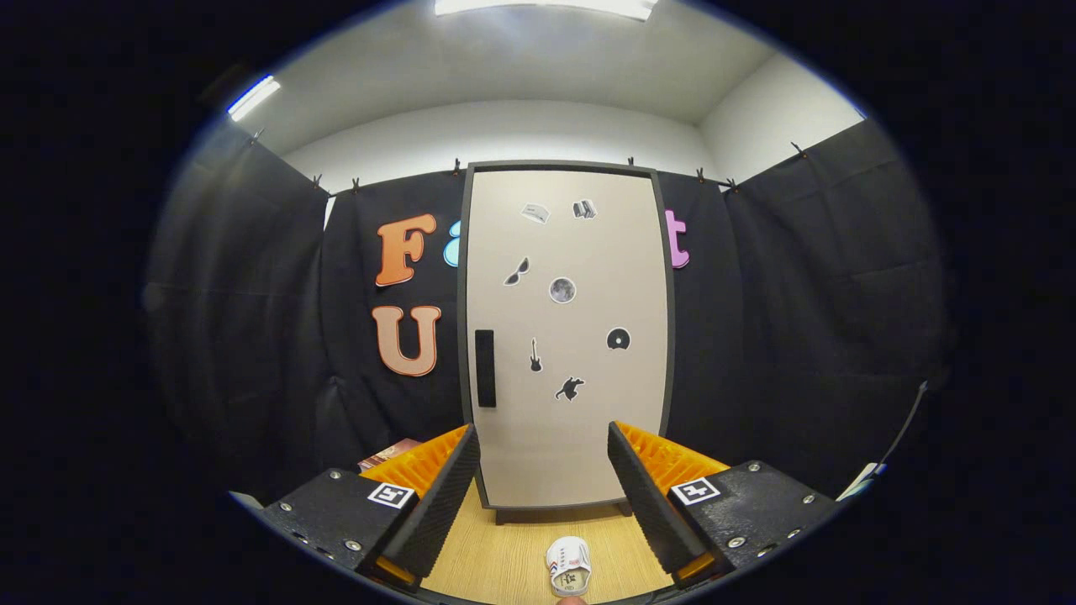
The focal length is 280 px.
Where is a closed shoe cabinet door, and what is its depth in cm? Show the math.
Position in the image: (565, 336)
Opposite edges: (466, 336), (672, 336)
Size in the image = 672 − 466 = 206 px
Physical size ≈ 35.1 cm
Depth = focal length × physical size / size in the image = 280 × 35.1 / 206 = 47.7 cm
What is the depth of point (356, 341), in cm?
90.3
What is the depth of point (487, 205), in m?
0.445
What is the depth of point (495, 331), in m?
0.440
